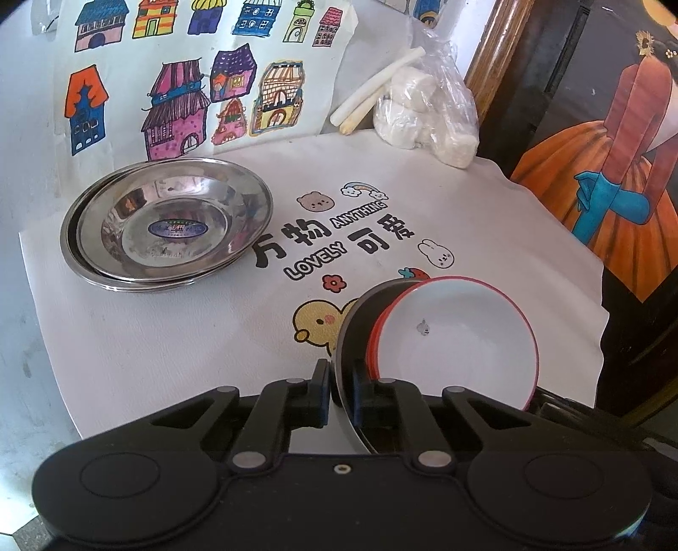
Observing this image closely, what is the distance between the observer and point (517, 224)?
0.439 meters

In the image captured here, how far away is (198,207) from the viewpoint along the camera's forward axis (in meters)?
0.244

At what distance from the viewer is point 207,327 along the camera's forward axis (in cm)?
18.9

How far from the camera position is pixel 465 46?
19.60 inches

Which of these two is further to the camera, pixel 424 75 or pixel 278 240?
pixel 424 75

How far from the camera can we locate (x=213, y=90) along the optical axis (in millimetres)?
268

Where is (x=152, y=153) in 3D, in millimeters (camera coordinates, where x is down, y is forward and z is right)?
(-145, 265, -198)

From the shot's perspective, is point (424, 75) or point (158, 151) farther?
point (424, 75)

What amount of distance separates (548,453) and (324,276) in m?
0.209

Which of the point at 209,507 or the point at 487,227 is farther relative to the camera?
the point at 487,227

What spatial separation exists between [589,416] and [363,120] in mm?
518

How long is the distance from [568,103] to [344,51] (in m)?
0.649

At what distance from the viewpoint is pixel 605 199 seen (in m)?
0.623

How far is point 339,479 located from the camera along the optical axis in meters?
0.054

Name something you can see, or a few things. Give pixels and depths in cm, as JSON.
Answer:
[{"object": "steel bowl", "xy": [348, 335], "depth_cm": 14.7}]

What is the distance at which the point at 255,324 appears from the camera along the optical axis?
0.660ft

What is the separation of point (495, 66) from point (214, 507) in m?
0.761

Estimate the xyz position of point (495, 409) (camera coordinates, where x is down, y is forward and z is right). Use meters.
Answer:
(0.034, 0.080, 0.045)
